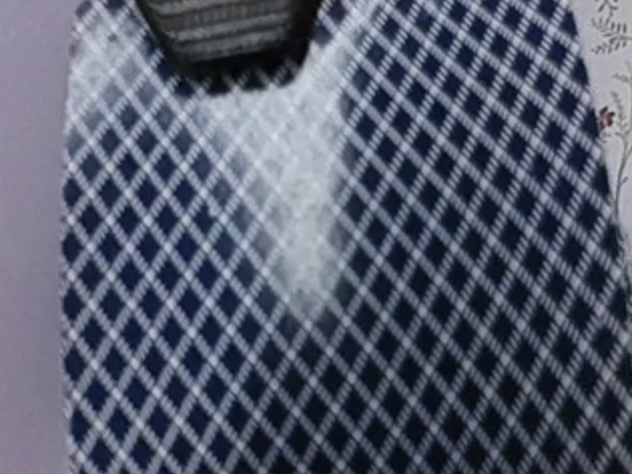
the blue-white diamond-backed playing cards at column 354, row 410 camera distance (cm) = 6.3
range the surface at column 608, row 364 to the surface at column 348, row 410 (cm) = 2.5
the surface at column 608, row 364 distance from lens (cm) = 5.8
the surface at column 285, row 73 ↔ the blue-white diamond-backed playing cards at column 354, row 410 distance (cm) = 3.6
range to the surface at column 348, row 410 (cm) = 6.3
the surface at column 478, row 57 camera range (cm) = 6.8
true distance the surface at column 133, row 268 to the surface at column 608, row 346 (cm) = 4.7
